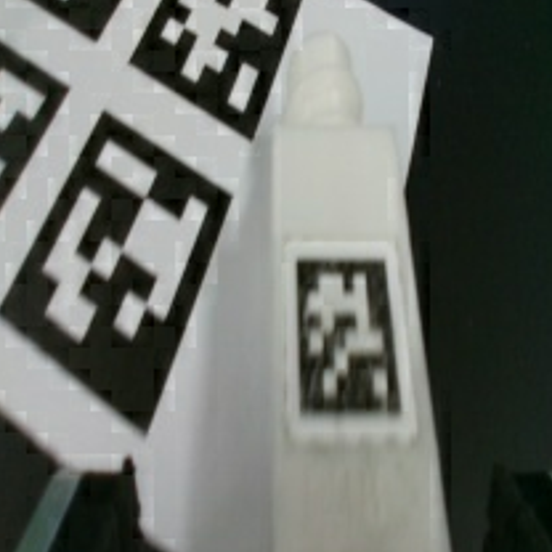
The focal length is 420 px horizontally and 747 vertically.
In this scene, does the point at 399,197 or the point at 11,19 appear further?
the point at 11,19

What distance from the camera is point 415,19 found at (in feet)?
0.542

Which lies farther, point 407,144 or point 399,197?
point 407,144

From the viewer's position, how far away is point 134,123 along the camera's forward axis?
14.2cm

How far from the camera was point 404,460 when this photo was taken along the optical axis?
78mm

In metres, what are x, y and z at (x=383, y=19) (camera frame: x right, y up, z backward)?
(0.042, 0.057, -0.164)

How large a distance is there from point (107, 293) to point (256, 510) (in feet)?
0.181

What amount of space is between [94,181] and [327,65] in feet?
0.246

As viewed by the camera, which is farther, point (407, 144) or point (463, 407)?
point (407, 144)

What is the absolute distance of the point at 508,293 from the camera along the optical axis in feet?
0.416

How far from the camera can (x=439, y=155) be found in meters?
0.144

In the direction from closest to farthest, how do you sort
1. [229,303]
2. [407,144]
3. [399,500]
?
[399,500]
[229,303]
[407,144]

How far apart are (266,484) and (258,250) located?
0.041 meters

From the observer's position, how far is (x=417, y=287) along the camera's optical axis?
12.6 cm

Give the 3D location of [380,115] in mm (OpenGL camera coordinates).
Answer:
(37, 32, -148)

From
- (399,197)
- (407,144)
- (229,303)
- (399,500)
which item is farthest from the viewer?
(407,144)

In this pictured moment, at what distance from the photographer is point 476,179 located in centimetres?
14.1

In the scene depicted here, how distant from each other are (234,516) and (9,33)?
12.8cm

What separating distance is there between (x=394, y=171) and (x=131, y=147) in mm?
85

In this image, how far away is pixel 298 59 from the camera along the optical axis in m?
0.126

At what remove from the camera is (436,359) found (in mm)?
119

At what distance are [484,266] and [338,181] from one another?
59mm

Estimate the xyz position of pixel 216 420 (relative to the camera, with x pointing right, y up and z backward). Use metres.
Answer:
(-0.016, -0.021, -0.110)
